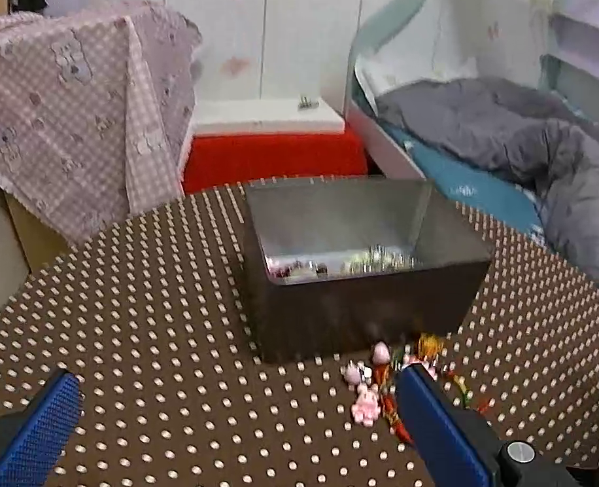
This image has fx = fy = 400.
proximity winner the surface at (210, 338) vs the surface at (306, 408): The surface at (306, 408).
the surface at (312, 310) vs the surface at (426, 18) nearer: The surface at (312, 310).
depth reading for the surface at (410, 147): 50.1in.
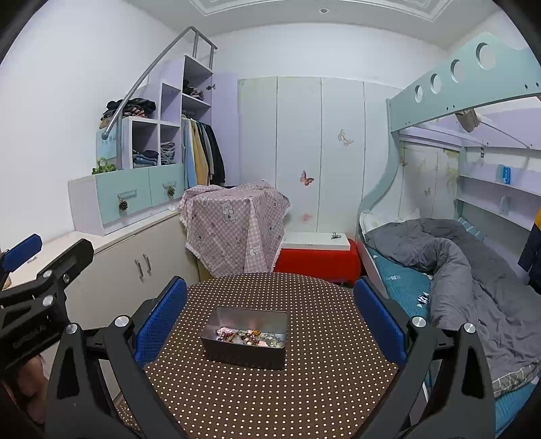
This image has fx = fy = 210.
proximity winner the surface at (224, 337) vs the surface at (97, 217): The surface at (224, 337).
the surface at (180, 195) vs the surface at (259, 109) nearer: The surface at (180, 195).
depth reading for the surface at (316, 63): 59.1in.
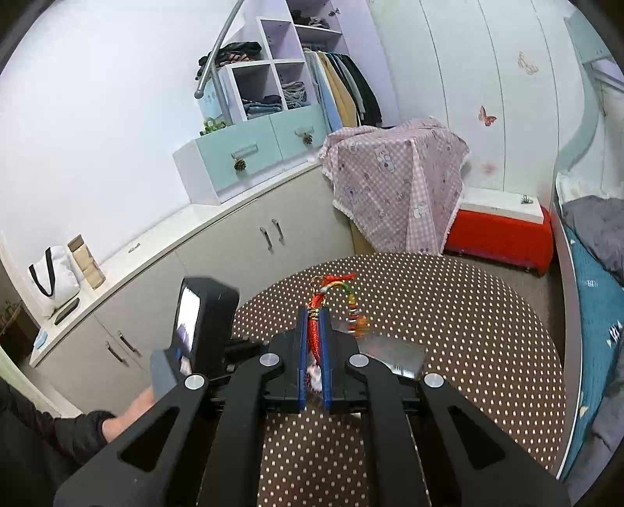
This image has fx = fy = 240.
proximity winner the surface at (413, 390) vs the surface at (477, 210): The surface at (413, 390).
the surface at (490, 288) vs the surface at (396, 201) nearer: The surface at (490, 288).
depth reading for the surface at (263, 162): 39.8in.
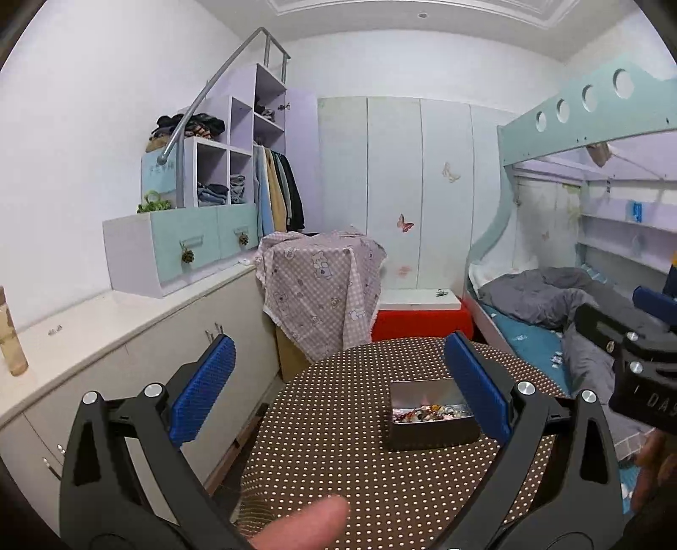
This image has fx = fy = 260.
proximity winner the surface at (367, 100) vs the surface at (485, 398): The surface at (485, 398).
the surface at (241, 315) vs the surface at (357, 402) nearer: The surface at (357, 402).
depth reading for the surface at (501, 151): 62.3in.
